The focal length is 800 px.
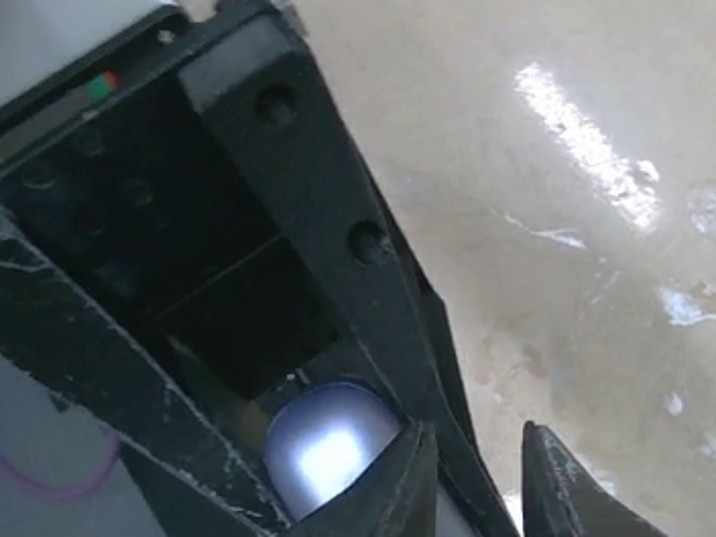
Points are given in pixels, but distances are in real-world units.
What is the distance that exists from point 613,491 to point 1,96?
1.032 ft

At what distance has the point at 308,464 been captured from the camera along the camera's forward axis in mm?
155

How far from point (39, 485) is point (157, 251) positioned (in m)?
0.366

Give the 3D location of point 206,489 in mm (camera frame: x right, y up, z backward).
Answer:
(-30, -45, -164)

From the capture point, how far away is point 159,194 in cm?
16.3

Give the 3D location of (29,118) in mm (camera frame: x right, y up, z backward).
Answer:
(-58, 26, -156)

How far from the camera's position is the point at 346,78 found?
0.472 meters

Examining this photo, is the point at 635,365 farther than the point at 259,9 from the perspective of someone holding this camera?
Yes

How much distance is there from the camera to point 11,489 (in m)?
0.490

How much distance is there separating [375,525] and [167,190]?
3.62 inches

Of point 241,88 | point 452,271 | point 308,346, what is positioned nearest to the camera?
point 241,88

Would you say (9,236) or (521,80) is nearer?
(9,236)

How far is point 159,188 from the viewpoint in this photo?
16.2 cm

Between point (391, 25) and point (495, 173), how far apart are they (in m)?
0.110

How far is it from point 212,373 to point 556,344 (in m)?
0.239

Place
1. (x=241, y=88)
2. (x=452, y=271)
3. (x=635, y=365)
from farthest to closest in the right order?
(x=452, y=271) → (x=635, y=365) → (x=241, y=88)

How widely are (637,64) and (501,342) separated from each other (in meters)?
0.161

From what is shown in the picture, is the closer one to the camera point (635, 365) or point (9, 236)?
point (9, 236)

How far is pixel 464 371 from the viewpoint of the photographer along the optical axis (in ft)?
1.344

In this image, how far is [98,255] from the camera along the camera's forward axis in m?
0.166

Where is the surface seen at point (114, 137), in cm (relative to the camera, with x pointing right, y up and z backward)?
(-4.2, 2.3, -15.1)

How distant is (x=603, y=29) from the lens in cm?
42.0

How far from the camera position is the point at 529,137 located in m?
0.423
